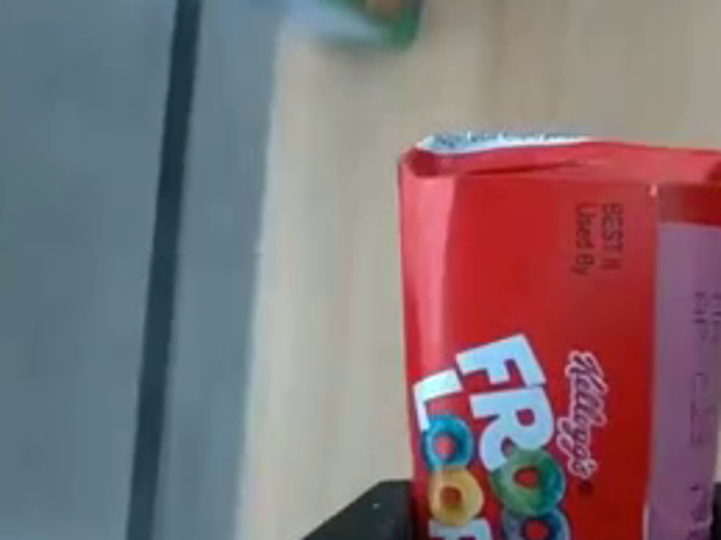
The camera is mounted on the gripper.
Query: please estimate depth for the point at (121, 446)
A rough figure will do.
Result: approximately 1849 millimeters
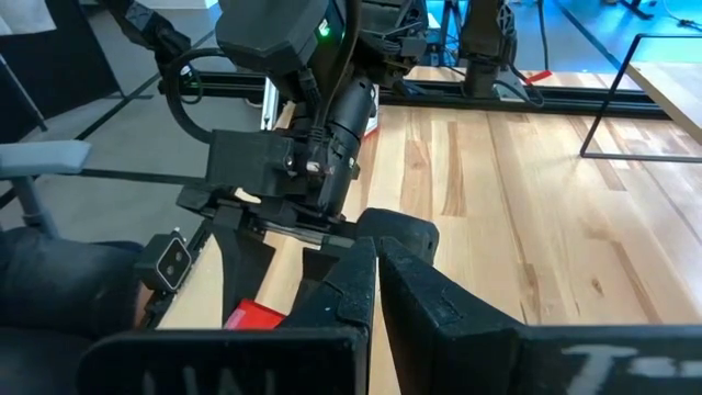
Query: please estimate depth for the point at (208, 245)
A rough figure will do.
Result: approximately 435 millimeters
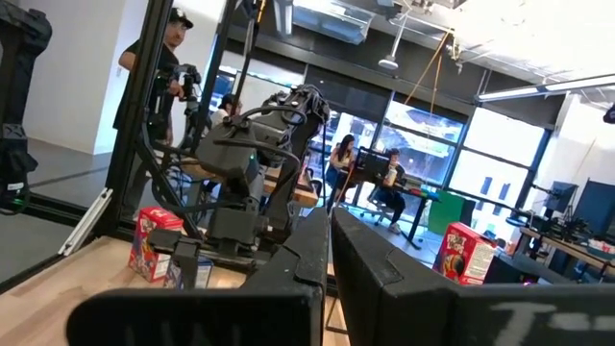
Query: please estimate depth for the point at (306, 28)
A rough figure will do.
Result: approximately 4723 millimeters
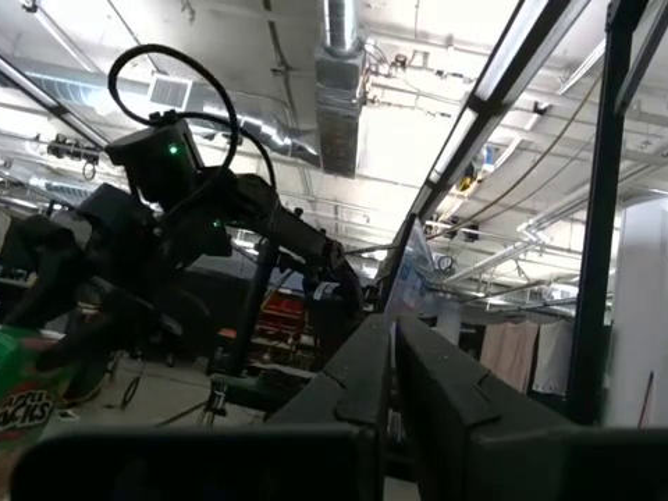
Query: please estimate depth for the point at (434, 135)
A rough figure will do.
Result: approximately 3796 millimeters
